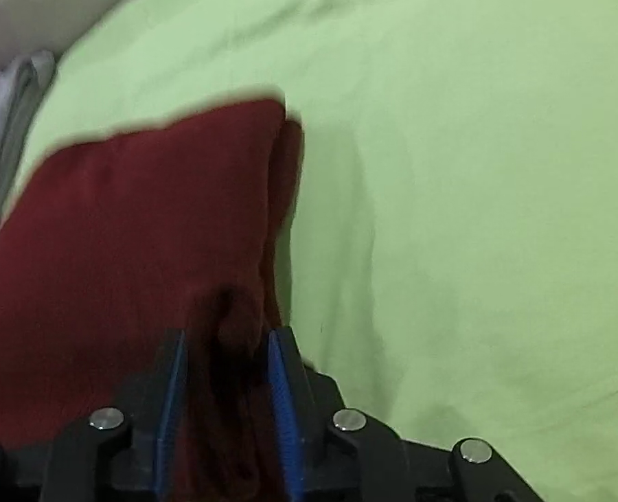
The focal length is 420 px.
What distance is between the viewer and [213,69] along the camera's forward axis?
0.334 m

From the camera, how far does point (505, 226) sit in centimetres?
15.9

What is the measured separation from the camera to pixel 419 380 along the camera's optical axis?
0.496ft

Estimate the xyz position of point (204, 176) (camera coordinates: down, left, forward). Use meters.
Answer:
(-0.037, 0.051, 0.204)

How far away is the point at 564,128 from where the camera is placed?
6.26 inches

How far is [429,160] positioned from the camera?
7.84 inches

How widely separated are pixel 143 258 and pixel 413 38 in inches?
8.24

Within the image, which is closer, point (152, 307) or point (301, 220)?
point (152, 307)

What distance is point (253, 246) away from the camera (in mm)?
178

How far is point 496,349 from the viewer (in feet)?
0.456

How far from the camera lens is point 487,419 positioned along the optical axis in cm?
12.8

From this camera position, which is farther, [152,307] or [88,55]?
[88,55]

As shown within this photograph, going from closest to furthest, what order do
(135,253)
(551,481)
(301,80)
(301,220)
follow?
(551,481)
(135,253)
(301,220)
(301,80)

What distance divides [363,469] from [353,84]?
0.235 meters

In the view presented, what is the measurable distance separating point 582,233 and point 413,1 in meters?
0.206

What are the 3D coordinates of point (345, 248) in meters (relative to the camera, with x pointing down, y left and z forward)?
(-0.001, -0.018, 0.206)

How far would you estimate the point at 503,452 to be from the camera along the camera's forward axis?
119 millimetres

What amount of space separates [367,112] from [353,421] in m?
0.195

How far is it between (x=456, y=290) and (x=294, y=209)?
107mm

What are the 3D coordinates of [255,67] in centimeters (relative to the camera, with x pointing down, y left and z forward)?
(-14.4, 3.8, 31.0)

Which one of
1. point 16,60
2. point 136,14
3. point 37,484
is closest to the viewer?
point 37,484

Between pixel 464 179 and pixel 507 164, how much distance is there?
2.2 cm

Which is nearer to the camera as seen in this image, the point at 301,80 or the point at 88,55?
the point at 301,80
